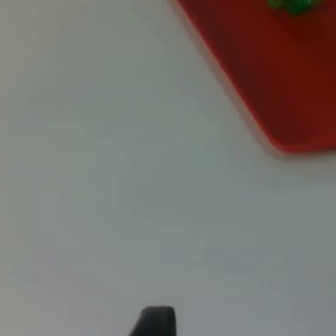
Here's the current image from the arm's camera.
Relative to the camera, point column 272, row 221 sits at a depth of 482 millimetres.
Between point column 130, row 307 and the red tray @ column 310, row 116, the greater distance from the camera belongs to the red tray @ column 310, row 116.
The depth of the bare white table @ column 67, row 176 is 534 millimetres.
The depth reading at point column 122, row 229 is 492 millimetres.
